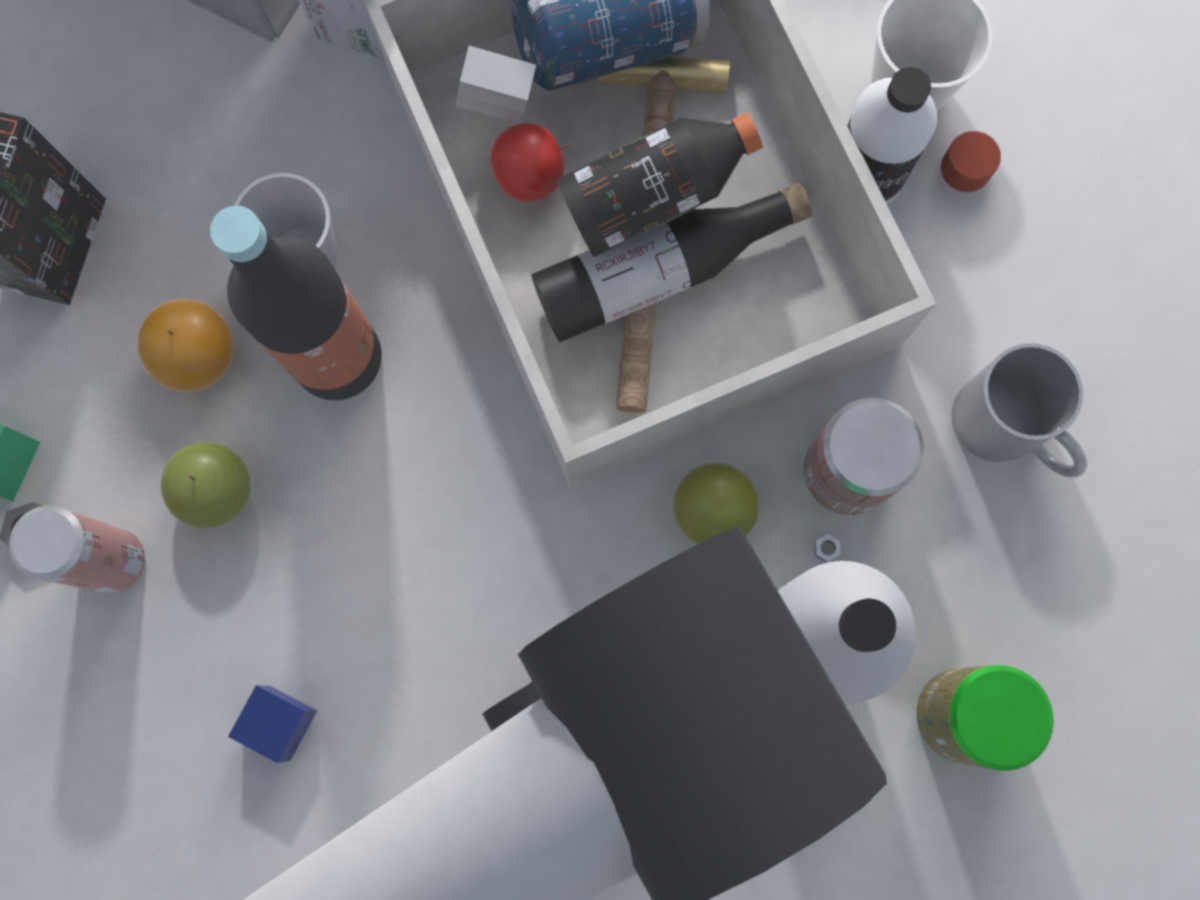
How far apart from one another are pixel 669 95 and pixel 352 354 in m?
0.352

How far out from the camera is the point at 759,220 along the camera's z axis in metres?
1.051

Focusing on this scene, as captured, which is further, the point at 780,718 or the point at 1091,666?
the point at 1091,666

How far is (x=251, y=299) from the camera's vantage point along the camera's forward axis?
864mm

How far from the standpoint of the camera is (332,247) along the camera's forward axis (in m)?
1.061

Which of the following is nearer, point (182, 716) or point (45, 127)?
point (182, 716)

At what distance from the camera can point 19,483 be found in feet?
3.488

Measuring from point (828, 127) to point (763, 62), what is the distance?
12.3cm

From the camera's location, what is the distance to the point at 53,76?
44.68 inches

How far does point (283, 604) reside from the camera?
1.048m

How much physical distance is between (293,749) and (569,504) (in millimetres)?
290

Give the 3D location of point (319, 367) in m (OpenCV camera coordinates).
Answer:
(-0.210, -0.062, 0.976)

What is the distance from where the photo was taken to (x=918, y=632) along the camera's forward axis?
104.1cm

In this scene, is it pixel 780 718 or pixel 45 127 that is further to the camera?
pixel 45 127

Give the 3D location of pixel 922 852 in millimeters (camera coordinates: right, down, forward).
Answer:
(250, 312, 1009)

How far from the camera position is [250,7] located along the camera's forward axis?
108.6cm

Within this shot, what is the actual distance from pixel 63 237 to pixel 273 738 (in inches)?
17.32
